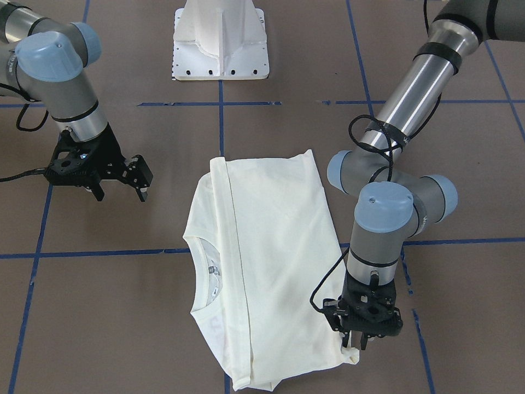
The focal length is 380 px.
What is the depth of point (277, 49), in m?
1.083
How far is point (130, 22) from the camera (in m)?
1.109
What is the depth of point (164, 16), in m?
1.123
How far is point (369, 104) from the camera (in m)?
1.018
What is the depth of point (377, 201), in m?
0.522
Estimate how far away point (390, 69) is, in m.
1.076
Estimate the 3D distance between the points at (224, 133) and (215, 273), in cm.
36.0
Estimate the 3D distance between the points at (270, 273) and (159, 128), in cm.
46.0
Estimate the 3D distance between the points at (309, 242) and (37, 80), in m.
0.589
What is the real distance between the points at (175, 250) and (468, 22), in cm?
70.9
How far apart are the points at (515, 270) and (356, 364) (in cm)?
43.6
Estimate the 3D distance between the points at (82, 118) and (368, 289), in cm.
51.5
